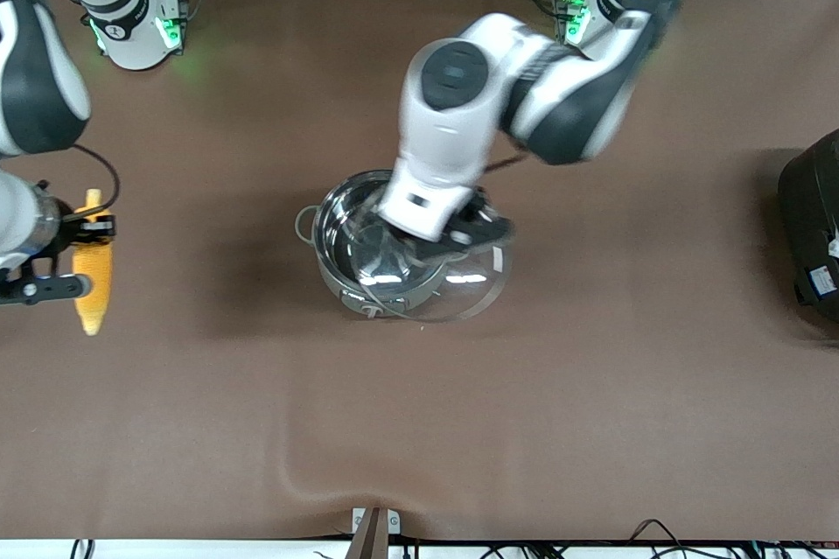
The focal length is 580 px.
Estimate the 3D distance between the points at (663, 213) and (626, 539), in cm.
60.0
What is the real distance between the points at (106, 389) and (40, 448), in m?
0.140
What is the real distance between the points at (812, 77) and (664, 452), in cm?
88.6
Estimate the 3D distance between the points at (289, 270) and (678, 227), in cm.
76.6
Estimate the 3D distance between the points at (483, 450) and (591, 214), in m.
0.504
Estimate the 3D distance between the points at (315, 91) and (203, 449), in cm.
74.9
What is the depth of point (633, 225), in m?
1.130
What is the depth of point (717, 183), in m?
1.161
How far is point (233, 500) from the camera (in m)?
0.974
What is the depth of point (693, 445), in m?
0.992
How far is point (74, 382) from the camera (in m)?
1.047
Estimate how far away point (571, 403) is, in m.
1.018
